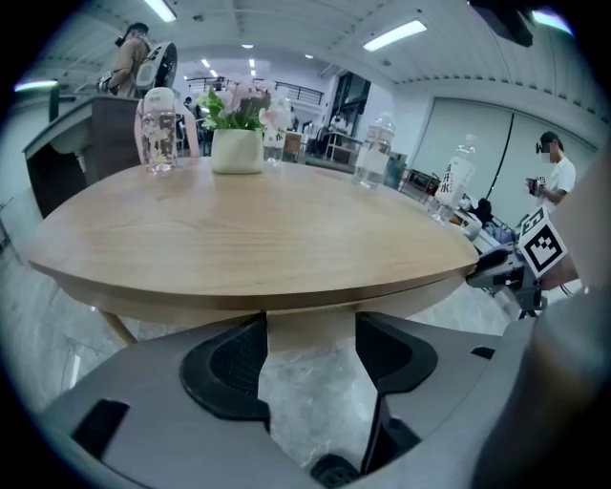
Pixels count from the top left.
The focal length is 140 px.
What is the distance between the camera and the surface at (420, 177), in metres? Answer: 2.42 m
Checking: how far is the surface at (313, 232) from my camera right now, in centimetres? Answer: 12 cm
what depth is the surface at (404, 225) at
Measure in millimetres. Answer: 183 mm
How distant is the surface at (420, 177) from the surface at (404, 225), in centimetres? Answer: 340 cm
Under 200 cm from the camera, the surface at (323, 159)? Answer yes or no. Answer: No
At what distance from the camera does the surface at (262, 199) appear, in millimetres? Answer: 152 mm
